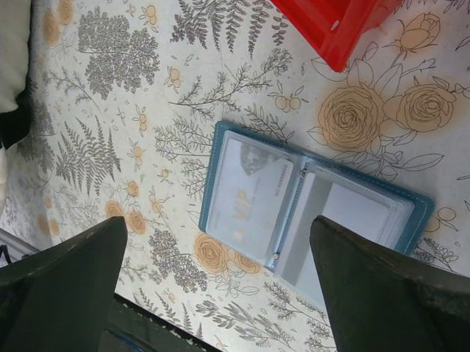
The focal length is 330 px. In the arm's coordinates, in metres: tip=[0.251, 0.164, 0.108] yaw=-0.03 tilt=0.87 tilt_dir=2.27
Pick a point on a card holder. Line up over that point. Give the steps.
Card holder: at (306, 202)
Where the gripper would land: (301, 181)
Gap right in the image ≈ 0.004 m
Gap up in the image ≈ -0.013 m
Image right, in the arm's axes = (cos(yaw), sin(yaw)) = (cos(-0.03), sin(-0.03)) = (1.000, -0.030)
Image up, in the arm's axes = (-sin(yaw), cos(yaw)) = (0.030, 1.000)
Move = gap right · image right + gap up · image up = 0.004 · (1.000, -0.030) + (-0.013) · (0.030, 1.000) = (0.004, -0.013) m
Target = tip + move = (0.251, 0.164) + (0.004, -0.013) = (0.255, 0.151) m
Length of the move = √(0.004² + (-0.013)²) = 0.014 m
Lined up before moving (within 0.02 m)? 0.014 < 0.02, so yes
